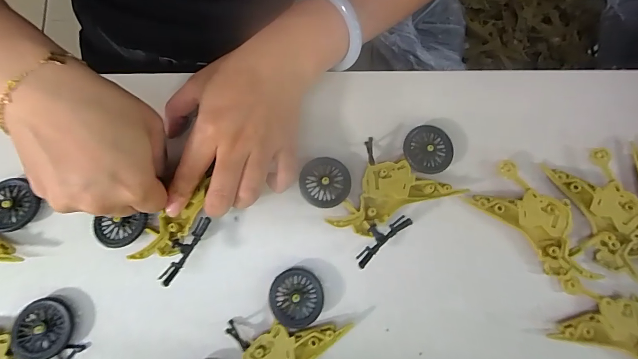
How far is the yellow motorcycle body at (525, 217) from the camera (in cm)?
25.4
